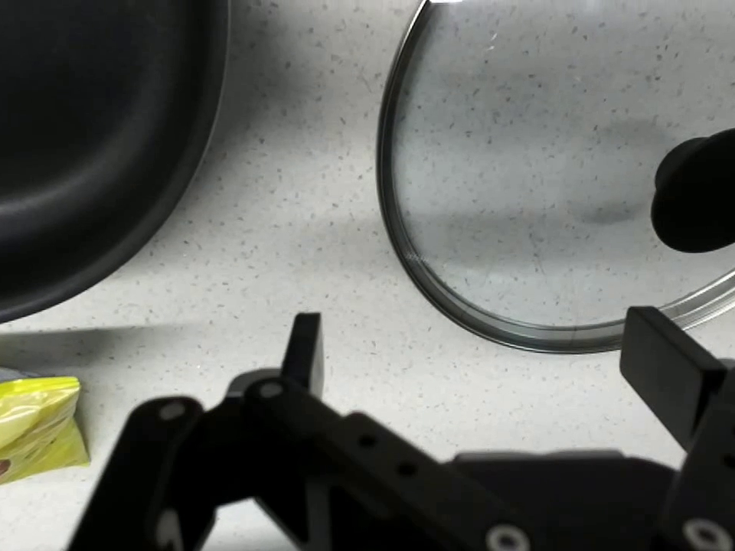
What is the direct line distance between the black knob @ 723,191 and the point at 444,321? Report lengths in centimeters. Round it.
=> Approx. 16 centimeters.
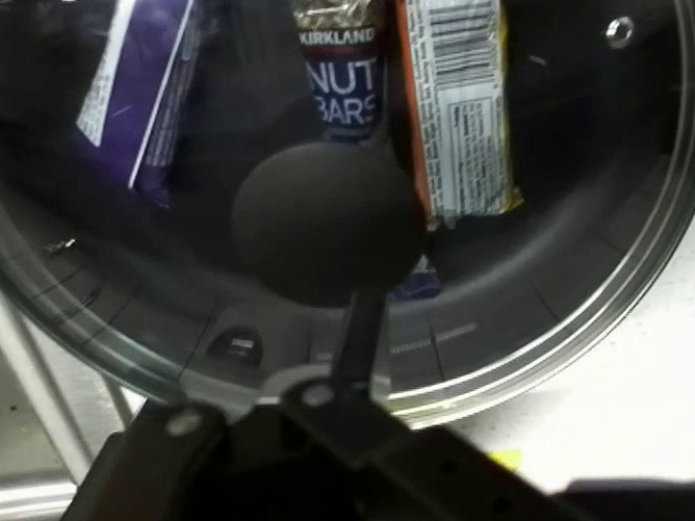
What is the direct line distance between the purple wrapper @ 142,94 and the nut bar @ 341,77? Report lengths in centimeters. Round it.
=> Approx. 8 centimeters.
